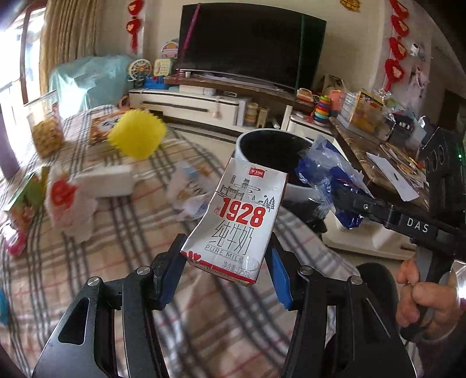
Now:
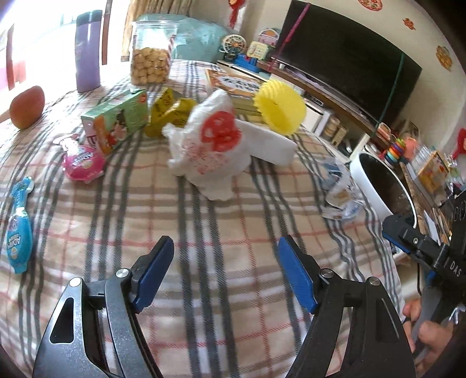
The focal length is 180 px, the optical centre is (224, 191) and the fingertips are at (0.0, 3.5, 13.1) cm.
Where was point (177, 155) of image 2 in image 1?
[52, 220]
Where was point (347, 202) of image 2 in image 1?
[186, 203]
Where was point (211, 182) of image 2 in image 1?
[77, 230]
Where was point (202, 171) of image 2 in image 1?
[66, 225]
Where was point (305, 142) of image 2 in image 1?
[171, 154]
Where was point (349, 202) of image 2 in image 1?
[189, 203]
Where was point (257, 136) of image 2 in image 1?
[96, 182]
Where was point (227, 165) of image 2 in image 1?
[76, 215]
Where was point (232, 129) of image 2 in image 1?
[69, 189]
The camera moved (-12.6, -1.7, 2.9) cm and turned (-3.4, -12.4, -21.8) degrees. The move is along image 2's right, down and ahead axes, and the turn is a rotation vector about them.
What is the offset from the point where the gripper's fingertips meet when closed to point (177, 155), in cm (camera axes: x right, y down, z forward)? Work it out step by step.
Same point in image 1: (52, 220)
Lens distortion: too large to triangulate
Depth by eye ≈ 14.5 cm
Right of the camera ≈ -3.9 cm
Down from the camera ≈ -3.0 cm
From the fingertips = (right, down, depth) − fingertips = (-3.9, -3.0, 14.5) − (0.0, 3.5, 13.1) = (-3.9, -6.5, 1.4) cm
Between the fingers? no
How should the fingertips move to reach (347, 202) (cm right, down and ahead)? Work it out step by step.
Same point in image 1: (186, 203)
Lens distortion: too large to triangulate
Depth by eye ≈ 15.5 cm
Right of the camera ≈ 12.8 cm
Down from the camera ≈ 1.1 cm
From the fingertips = (right, down, depth) − fingertips = (12.8, 1.1, 15.5) − (0.0, 3.5, 13.1) = (12.8, -2.4, 2.4) cm
Between the fingers? no
